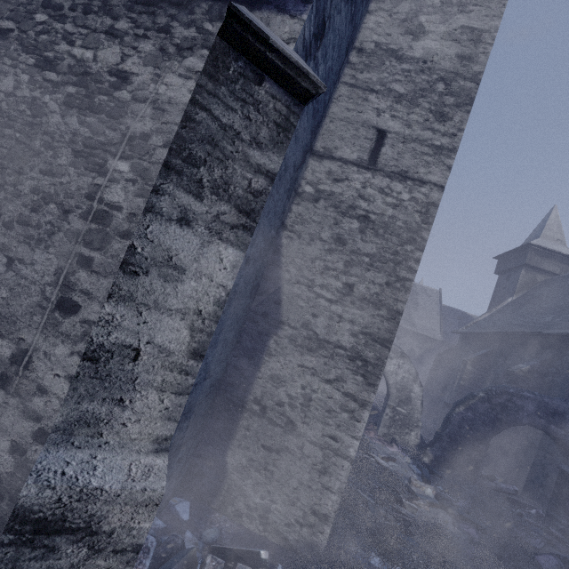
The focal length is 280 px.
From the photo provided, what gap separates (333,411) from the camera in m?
4.72

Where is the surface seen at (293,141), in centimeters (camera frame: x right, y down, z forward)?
(14, -214, 427)

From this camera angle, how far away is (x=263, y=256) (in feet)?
15.8

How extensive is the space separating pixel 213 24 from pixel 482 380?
68.8ft

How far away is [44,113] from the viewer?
339 centimetres

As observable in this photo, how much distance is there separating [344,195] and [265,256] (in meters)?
1.90

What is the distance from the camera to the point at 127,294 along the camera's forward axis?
4.94 feet

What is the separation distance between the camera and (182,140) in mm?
1583

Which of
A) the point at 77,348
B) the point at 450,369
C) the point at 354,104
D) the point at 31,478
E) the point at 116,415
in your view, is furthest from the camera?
the point at 450,369

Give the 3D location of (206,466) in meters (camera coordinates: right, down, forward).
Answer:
(-1.32, 3.09, 4.83)

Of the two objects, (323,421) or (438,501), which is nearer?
(323,421)

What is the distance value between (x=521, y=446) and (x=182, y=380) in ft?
56.5

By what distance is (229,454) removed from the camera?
4.81 m

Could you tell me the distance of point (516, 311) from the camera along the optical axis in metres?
18.8

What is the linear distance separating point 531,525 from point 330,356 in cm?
963

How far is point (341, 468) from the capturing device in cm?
457

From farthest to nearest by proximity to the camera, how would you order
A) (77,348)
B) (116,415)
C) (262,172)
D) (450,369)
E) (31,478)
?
1. (450,369)
2. (77,348)
3. (262,172)
4. (116,415)
5. (31,478)

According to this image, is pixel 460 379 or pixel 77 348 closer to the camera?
pixel 77 348

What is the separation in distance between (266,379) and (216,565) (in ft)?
7.71

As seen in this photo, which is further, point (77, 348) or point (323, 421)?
point (323, 421)

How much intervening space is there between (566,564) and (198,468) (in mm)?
8910

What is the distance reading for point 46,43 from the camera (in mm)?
3572

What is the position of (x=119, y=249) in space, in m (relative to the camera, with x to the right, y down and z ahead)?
(-1.72, -0.37, 2.97)
